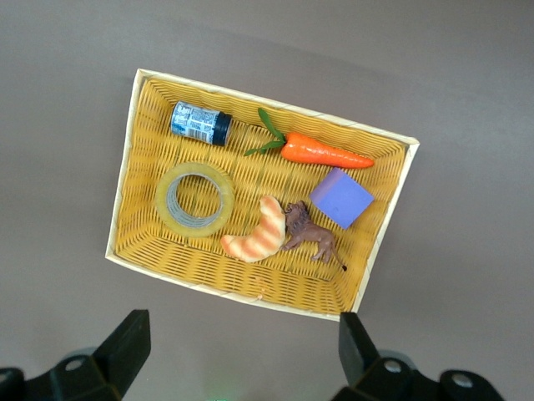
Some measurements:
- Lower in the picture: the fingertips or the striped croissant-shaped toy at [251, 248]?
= the fingertips
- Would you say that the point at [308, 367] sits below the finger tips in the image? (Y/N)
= Y
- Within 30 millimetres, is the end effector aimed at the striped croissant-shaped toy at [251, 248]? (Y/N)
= N
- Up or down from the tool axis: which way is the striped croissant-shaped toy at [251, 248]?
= down
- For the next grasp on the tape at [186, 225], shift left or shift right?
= left
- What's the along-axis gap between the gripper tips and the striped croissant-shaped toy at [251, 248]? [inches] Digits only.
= 13.0
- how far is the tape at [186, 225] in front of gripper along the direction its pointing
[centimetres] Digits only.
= 31.5
